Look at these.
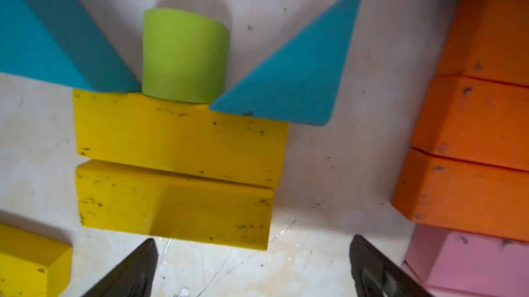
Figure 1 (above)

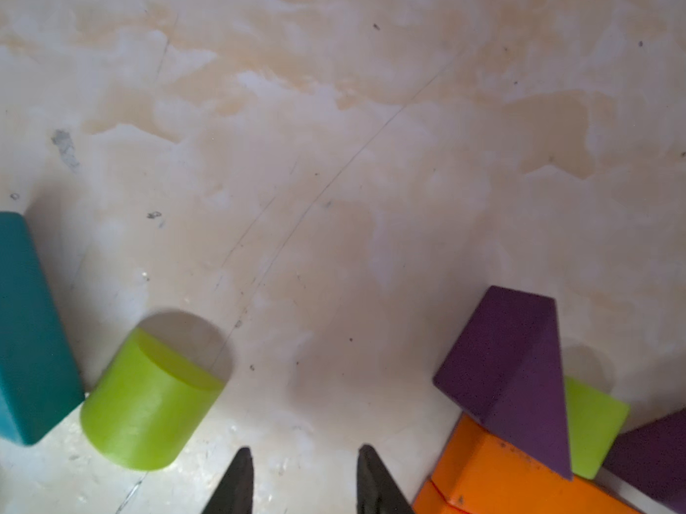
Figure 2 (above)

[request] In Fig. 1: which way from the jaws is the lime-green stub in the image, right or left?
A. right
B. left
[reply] B
